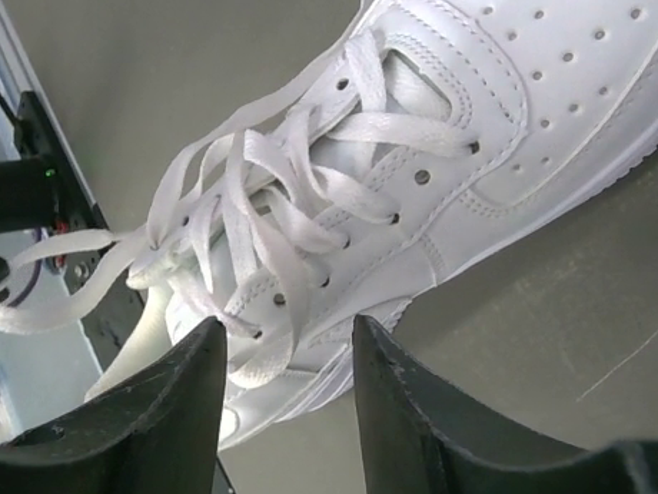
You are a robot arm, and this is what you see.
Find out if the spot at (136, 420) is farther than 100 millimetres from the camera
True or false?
false
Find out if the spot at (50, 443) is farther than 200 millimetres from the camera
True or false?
false
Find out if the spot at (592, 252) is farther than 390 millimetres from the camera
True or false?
false
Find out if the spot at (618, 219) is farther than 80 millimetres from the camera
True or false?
true
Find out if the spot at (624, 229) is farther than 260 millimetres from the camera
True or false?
false
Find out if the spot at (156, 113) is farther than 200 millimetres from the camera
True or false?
true
